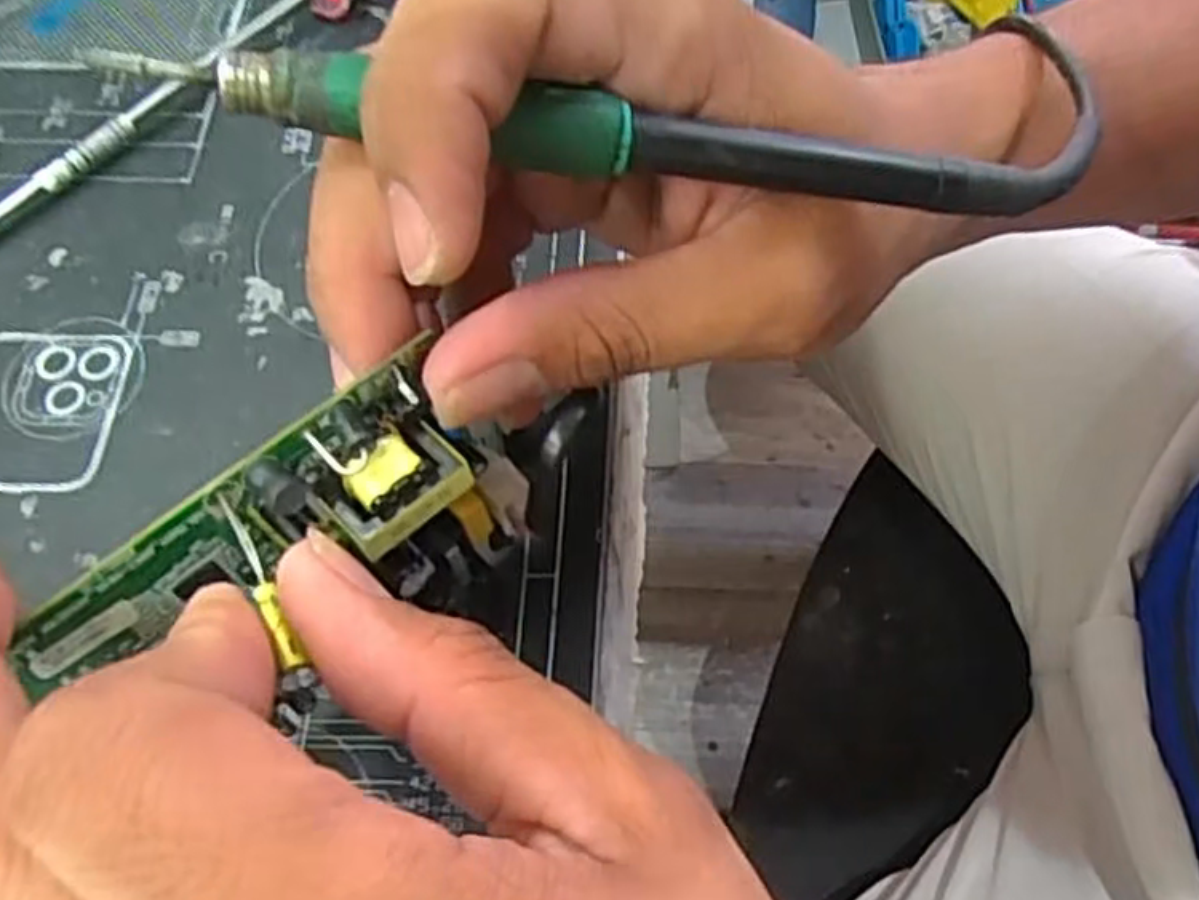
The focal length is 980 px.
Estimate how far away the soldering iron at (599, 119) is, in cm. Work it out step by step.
Opposite edges: (107, 68), (1047, 30)
True size parallel to the image plane ~ 15.8 cm
Size in pixels = sqrt((1047 - 107)**2 + (68 - 30)**2) = 941 px
Depth = focal length * true size / size in pixels = 980 * 15.8 / 941 = 16.5 cm
